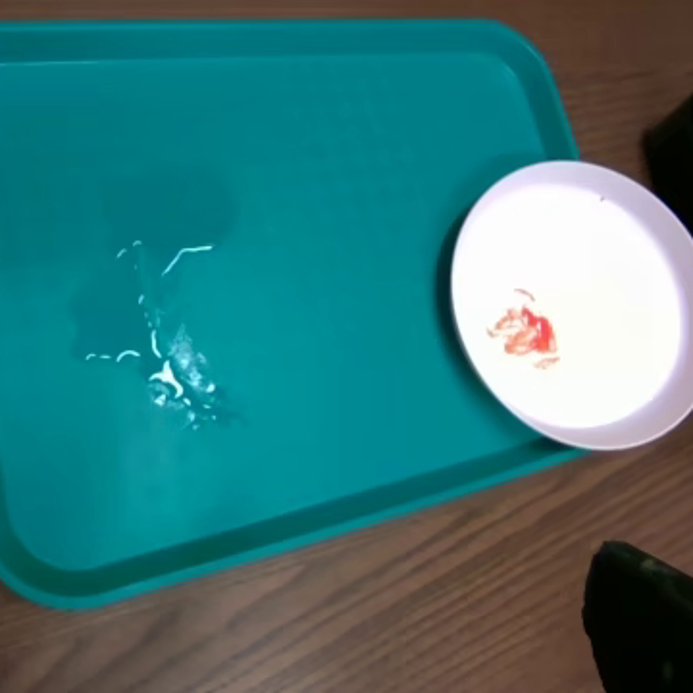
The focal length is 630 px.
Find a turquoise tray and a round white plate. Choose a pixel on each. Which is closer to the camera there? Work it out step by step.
Turquoise tray: at (199, 181), depth ≈ 36.0 cm
Round white plate: at (580, 268), depth ≈ 41.8 cm
Depths: 36.0 < 41.8
Closer: turquoise tray
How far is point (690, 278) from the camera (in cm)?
41.3
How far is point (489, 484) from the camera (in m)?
0.358
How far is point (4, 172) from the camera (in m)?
0.328
